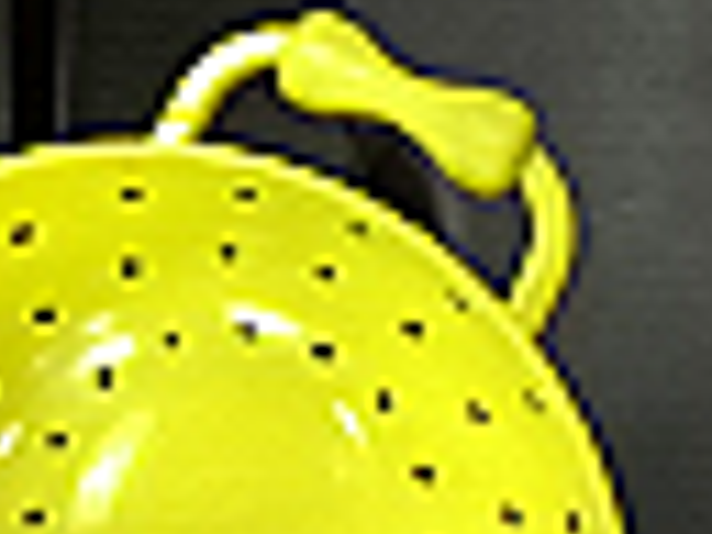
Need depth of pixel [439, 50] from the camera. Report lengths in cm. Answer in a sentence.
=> The camera is 43.6 centimeters from pixel [439, 50].
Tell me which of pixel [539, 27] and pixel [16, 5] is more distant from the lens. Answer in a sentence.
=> Pixel [16, 5] sits farther back.
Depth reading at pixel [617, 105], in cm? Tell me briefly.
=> Estimated at 40.2 centimeters.
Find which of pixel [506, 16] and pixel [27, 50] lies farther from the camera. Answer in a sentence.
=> Pixel [27, 50] sits farther back.
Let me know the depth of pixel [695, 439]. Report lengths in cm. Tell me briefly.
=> 38.1 centimeters, roughly.
